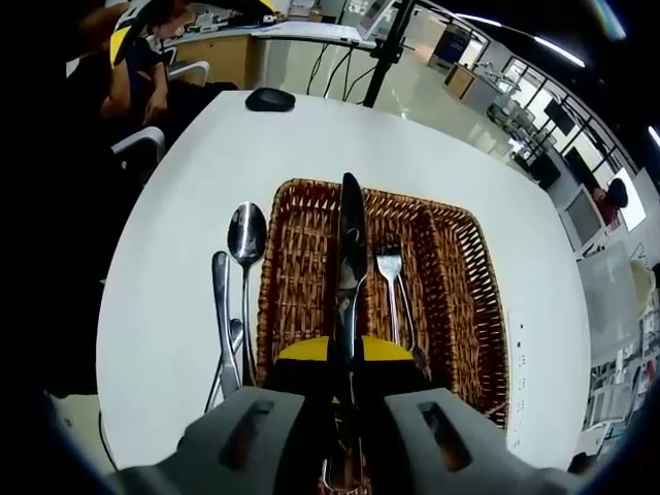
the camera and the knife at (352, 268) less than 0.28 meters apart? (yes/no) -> yes
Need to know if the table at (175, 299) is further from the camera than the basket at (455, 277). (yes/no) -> no
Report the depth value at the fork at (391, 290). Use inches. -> ~9 inches
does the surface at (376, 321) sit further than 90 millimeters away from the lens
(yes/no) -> yes
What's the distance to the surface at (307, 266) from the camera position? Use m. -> ~0.22 meters
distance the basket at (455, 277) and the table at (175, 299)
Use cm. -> ~33 centimeters
